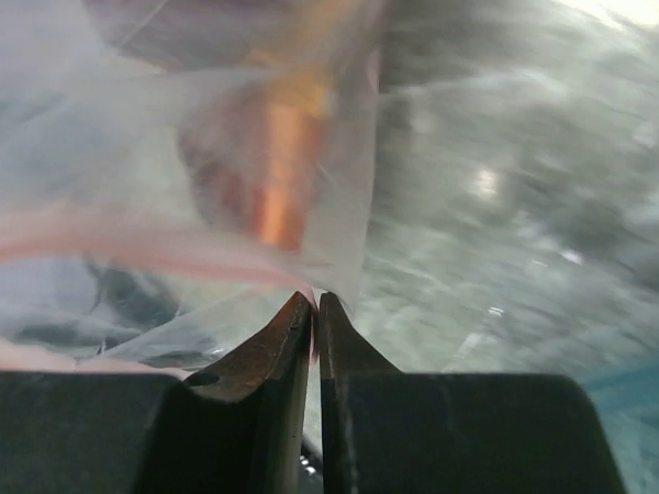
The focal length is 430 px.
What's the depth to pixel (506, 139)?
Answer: 19.3 centimeters.
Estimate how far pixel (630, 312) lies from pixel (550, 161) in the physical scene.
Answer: 7.3 centimeters.
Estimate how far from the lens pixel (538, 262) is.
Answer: 20.0 centimeters.
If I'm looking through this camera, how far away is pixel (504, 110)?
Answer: 19.1 centimeters.
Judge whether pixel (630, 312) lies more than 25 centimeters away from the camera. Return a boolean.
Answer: False
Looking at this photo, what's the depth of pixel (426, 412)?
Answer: 3.2 centimeters.
